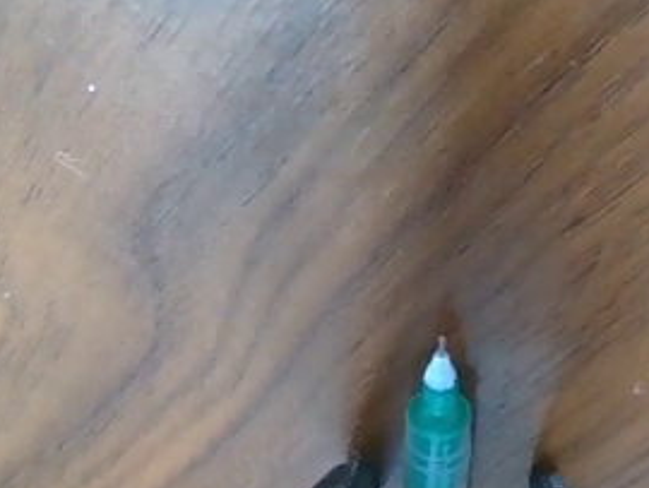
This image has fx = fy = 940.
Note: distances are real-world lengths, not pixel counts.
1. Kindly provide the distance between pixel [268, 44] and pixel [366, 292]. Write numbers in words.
four centimetres
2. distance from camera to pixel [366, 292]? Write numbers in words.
thirteen centimetres
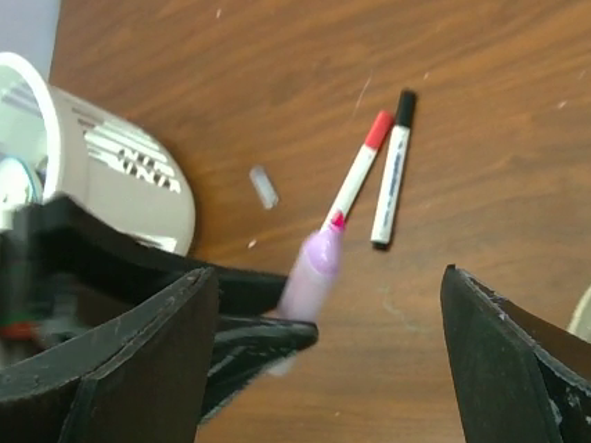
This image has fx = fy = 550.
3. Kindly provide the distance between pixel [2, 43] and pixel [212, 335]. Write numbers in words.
eighty-seven centimetres
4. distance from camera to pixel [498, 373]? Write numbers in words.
ten centimetres
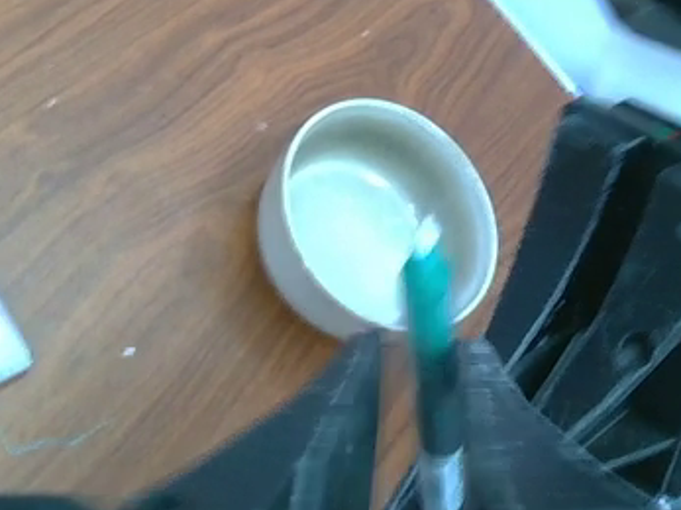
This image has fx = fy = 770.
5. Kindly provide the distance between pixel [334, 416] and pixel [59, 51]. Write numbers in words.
thirty-nine centimetres
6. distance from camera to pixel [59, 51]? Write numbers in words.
forty-four centimetres
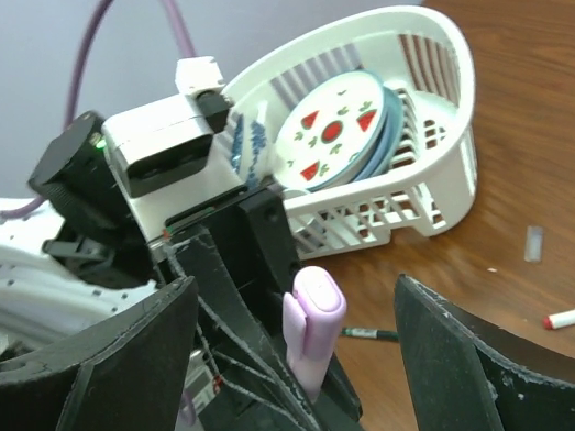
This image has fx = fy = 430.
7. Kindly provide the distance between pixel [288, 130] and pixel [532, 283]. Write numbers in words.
forty-two centimetres
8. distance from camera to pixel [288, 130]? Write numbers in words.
seventy centimetres
